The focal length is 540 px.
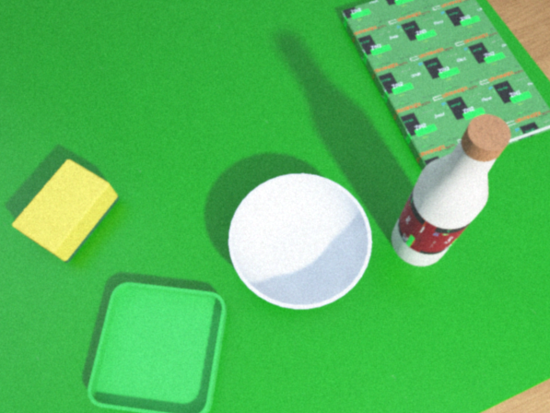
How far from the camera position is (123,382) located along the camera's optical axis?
1.776ft

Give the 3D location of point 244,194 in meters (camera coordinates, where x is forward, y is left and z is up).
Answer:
(0.622, 0.035, 0.014)

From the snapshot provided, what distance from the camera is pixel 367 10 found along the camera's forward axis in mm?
703

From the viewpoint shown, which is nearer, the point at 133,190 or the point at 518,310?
the point at 518,310

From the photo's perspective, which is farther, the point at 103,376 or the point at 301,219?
the point at 301,219

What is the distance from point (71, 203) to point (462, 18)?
1.750 feet

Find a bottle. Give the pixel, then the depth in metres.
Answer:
(450, 194), 0.438 metres

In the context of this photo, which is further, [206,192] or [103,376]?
[206,192]

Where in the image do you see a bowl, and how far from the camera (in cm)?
(299,241), 59.3 cm

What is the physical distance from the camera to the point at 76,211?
0.575 metres

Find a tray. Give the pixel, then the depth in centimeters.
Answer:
(158, 351), 55.2 centimeters

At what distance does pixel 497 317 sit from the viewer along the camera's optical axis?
558 mm

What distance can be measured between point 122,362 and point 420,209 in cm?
33.5

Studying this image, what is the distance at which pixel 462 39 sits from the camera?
0.681 m

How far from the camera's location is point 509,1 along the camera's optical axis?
5.101 ft

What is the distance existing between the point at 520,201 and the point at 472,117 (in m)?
0.113

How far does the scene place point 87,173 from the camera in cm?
59.3

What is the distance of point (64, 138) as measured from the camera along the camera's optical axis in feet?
2.161

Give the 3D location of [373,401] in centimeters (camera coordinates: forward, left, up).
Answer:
(53.0, -9.8, -19.3)

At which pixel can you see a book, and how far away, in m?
(443, 67), 0.664 m

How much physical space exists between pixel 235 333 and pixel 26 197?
0.297m
